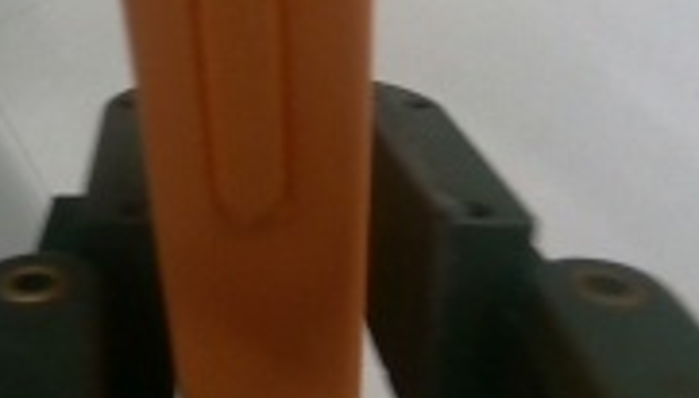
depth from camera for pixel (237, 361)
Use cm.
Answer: 7.1
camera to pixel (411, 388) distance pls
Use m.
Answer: 0.086
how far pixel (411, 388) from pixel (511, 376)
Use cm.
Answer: 1.0
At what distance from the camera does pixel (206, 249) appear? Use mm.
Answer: 64
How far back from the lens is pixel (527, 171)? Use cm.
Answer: 25.4
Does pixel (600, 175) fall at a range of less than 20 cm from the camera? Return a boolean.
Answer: false
